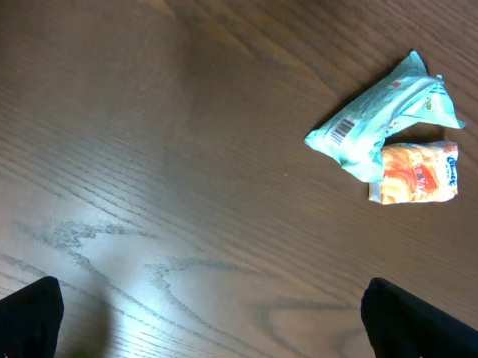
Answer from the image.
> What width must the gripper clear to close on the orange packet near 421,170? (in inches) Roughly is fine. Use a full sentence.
The breadth of the orange packet near 421,170 is about 3 inches.
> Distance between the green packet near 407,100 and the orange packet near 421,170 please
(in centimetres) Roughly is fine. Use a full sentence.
From the green packet near 407,100 to the orange packet near 421,170 it is 7 centimetres.
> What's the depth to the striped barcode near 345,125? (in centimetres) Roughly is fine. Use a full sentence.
The depth of the striped barcode near 345,125 is 28 centimetres.
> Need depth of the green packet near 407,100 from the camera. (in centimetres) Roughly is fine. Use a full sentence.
The green packet near 407,100 lies at roughly 26 centimetres from the camera.
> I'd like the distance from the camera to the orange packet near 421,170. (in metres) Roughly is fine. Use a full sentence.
The z-distance from the camera to the orange packet near 421,170 is 0.29 metres.
